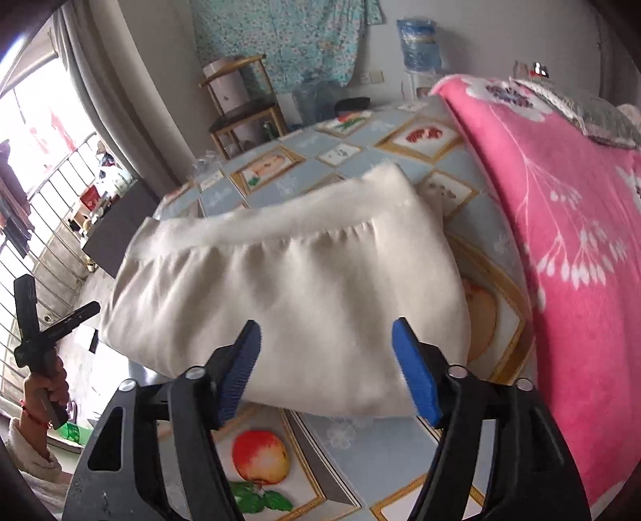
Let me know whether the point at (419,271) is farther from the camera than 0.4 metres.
No
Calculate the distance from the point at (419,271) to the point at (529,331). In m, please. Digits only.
0.110
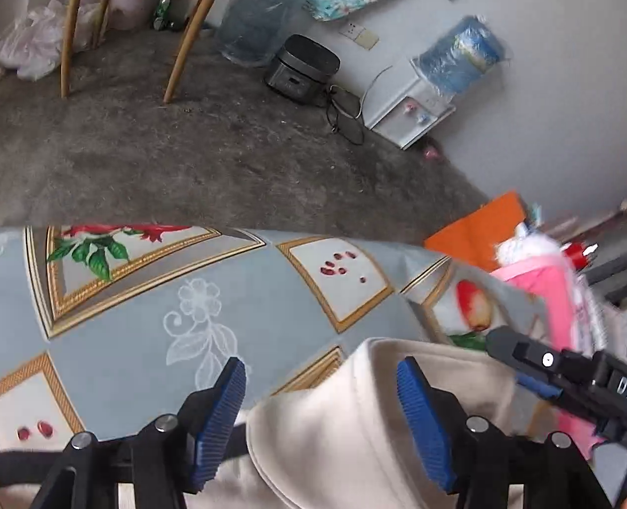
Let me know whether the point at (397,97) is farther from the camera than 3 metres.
No
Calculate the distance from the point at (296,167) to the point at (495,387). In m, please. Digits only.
0.894
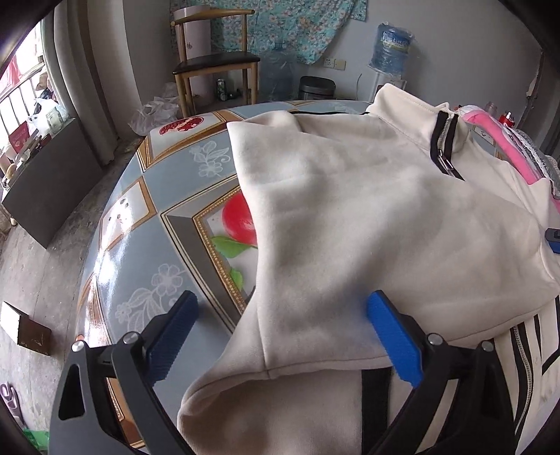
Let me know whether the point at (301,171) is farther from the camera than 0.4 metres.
No
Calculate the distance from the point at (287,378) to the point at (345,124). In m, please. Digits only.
0.246
